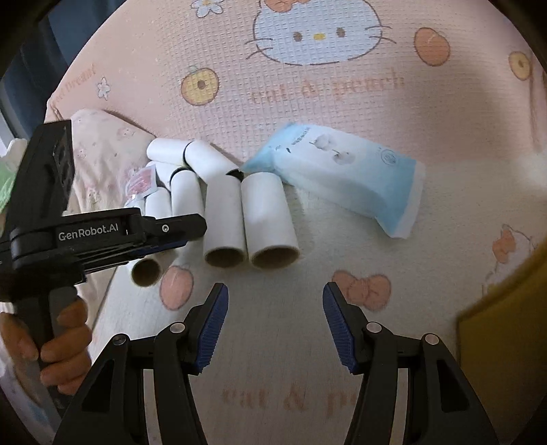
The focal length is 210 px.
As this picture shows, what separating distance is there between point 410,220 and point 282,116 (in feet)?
0.702

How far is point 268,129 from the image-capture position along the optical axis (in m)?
0.276

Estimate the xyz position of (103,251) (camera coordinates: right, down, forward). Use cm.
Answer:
(-11.1, 1.3, 10.6)

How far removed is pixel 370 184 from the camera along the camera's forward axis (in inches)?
6.73

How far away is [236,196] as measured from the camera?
0.725ft

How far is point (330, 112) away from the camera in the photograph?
248 mm

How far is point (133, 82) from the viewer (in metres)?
0.265

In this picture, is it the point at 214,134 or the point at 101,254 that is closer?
the point at 101,254

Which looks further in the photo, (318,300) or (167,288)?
(167,288)

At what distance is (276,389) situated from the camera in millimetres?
133

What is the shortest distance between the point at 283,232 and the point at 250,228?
31mm

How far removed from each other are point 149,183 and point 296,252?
0.807 ft

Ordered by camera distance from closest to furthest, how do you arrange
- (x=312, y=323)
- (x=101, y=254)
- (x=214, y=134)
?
(x=101, y=254) → (x=312, y=323) → (x=214, y=134)

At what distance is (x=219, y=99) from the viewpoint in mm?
271

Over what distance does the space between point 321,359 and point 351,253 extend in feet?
0.315

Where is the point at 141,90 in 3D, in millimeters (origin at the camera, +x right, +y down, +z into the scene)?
(-249, -270, 277)

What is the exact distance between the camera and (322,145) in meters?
0.200

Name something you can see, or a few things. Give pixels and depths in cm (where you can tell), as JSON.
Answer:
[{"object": "pink cat-print mat", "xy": [308, 86], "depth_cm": 23.6}, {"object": "brown cardboard box", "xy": [506, 342]}, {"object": "light blue wipes pack", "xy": [342, 181], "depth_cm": 18.4}, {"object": "pale printed cloth", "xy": [99, 151], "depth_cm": 27.8}]
